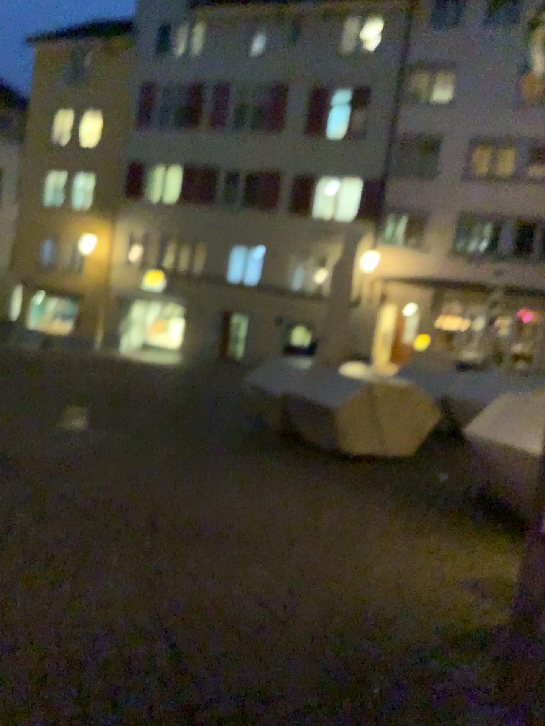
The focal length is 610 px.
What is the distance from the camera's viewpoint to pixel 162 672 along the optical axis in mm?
2164

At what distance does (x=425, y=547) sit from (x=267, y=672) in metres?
1.69

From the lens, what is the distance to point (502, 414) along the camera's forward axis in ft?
15.5

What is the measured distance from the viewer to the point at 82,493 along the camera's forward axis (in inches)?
160

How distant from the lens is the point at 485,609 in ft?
9.55

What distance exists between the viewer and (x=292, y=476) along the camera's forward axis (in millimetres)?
4902

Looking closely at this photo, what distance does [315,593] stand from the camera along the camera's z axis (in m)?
2.94

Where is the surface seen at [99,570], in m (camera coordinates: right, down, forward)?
(-0.82, 1.03, 2.94)

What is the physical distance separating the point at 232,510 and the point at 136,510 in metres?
0.61

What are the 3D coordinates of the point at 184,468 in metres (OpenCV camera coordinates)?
(-0.68, 0.89, 4.83)

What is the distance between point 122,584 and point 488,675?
5.23 feet

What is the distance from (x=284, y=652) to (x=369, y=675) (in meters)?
0.33

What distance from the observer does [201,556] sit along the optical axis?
3.22 m

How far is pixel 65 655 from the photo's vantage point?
7.27ft

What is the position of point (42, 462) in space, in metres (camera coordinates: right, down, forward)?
(-1.73, 0.81, 4.66)

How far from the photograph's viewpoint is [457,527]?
4.05m
